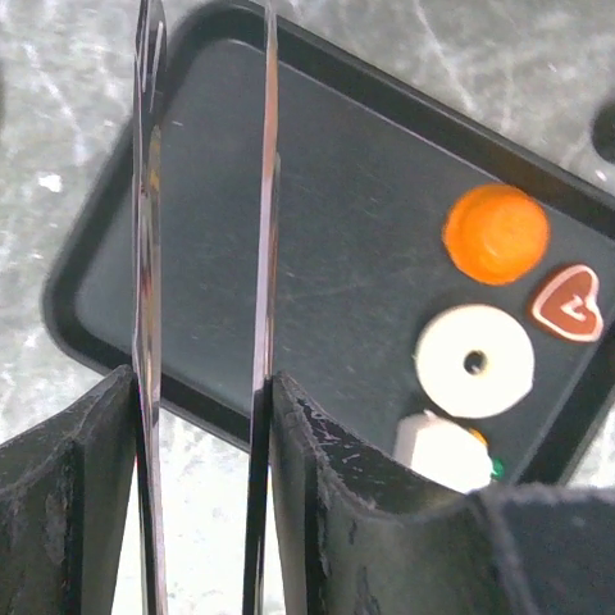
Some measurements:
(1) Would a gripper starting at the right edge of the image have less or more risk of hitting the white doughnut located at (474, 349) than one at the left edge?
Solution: More
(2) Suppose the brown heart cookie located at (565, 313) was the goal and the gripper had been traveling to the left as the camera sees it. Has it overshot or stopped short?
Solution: Overshot
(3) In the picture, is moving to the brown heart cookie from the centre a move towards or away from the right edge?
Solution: Towards
